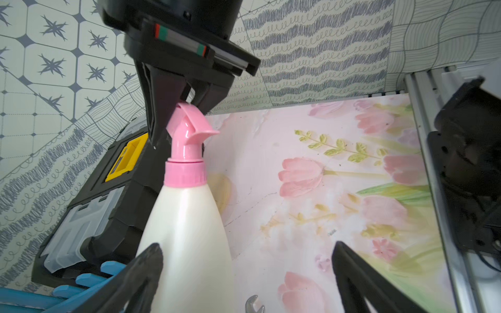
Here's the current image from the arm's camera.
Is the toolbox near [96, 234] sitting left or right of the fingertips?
left

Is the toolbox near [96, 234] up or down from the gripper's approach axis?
down

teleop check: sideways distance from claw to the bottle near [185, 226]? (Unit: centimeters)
left 4.2 cm

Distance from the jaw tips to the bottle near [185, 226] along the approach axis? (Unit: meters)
0.024 m

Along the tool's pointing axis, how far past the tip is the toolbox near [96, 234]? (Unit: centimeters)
11.2 cm

